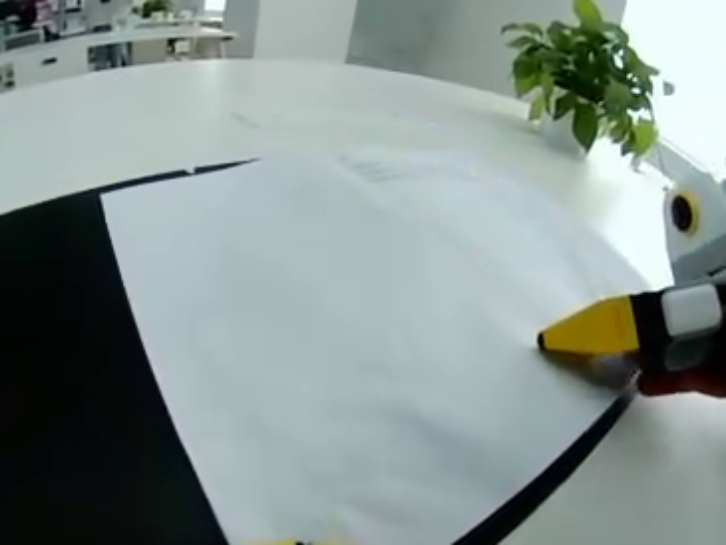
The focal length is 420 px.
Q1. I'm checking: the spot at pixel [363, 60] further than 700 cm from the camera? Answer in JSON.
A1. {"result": false}

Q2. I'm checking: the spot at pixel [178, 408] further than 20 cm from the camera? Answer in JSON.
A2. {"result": false}

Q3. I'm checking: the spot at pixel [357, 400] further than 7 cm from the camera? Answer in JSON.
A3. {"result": true}

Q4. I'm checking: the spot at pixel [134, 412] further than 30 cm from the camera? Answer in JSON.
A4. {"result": false}

